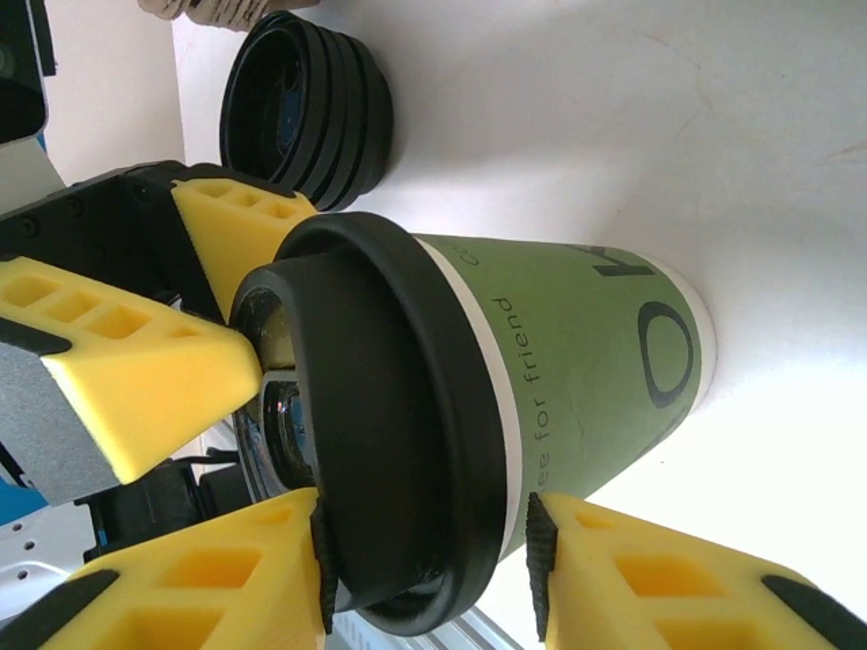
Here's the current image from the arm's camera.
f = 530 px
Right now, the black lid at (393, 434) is 1.9 centimetres from the gripper tips.
